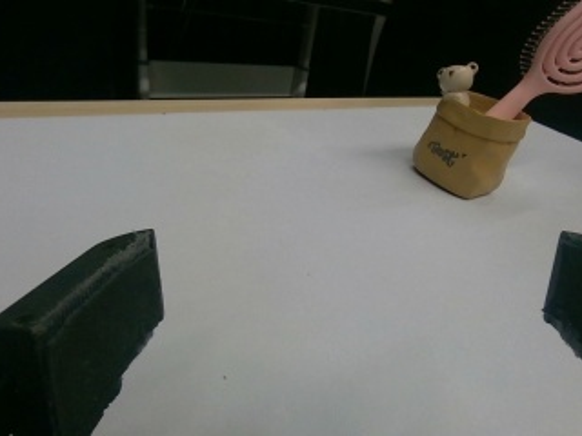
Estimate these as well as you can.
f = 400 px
distance between the point at <368, 135> and the pouch at <468, 144> (mm)	144
closer to camera (the pouch at <468, 144> vs the point at <541, 137>)	pouch at <468, 144>
more remote of the point at <31, 53> and the point at <502, 278>	point at <31, 53>
depth to the point at <544, 406> (mm)	179
